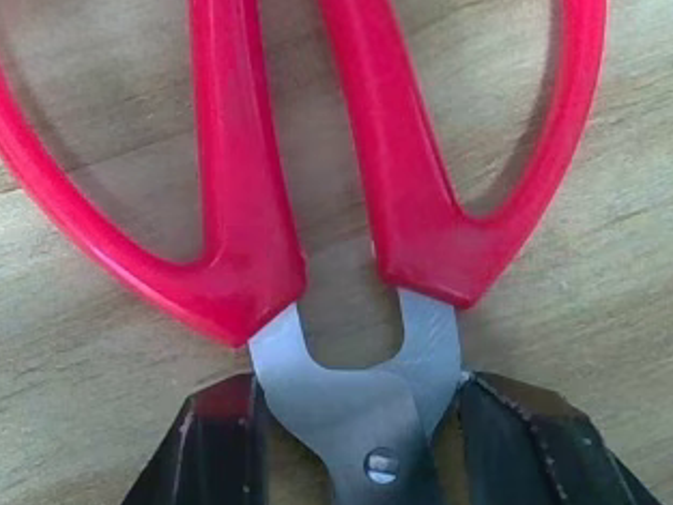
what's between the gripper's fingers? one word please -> scissors
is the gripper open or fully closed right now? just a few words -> partly open
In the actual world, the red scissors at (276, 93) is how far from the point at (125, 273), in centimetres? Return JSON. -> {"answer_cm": 3.2}
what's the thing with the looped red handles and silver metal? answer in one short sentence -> it's a pair of scissors.
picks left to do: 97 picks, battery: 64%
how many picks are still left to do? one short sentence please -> there are 97 picks left to do.
